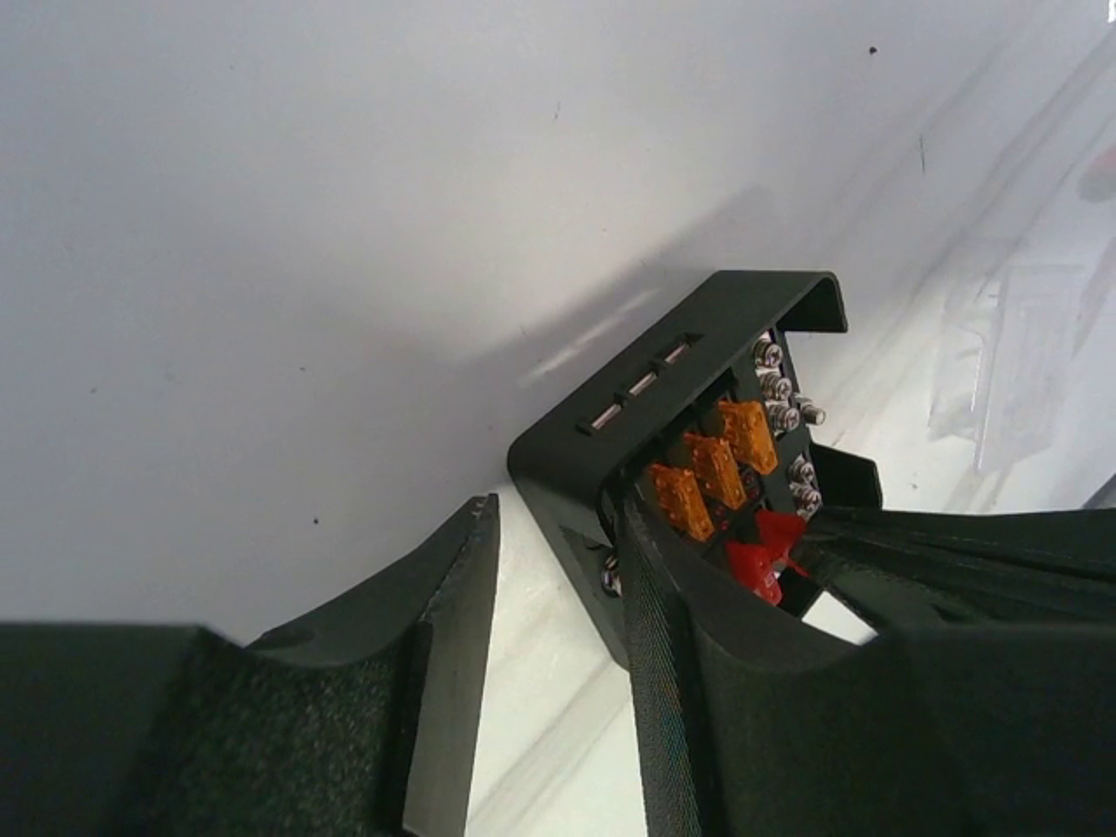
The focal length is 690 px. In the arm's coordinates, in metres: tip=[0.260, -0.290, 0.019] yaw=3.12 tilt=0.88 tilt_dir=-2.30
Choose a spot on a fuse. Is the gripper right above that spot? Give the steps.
Fuse: at (675, 483)
Going straight down, the gripper lands at: (529, 503)
Offset right in the image ≈ 0.022 m
Offset up in the image ≈ 0.006 m
Image right, in the arm's axes = (cos(yaw), sin(yaw)) = (cos(3.12), sin(3.12)) = (-1.000, 0.022)
Image up, in the arm's axes = (-sin(yaw), cos(yaw)) = (-0.022, -1.000)
Move = offset right × image right + offset up × image up = 0.022 × (-1.000, 0.022) + 0.006 × (-0.022, -1.000) = (-0.022, -0.006) m
New position = tip + move = (0.260, -0.290) + (-0.022, -0.006) = (0.238, -0.296) m
Distance to move = √((-0.022)² + (-0.006)²) = 0.023 m
Lined up (within 0.02 m)? 0.023 ≥ 0.02, so no
